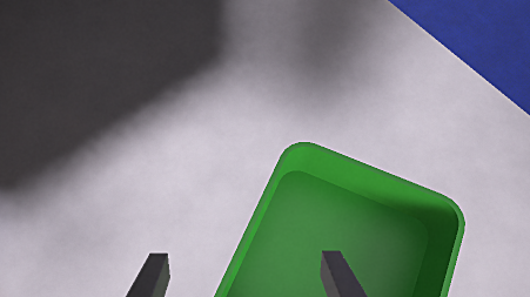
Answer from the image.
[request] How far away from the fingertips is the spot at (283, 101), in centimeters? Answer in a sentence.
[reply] That's about 39.6 cm.
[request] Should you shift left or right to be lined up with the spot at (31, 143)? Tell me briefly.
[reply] From what I can see, left.
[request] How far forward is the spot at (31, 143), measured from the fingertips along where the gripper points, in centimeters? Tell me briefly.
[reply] Approximately 34.9 cm.
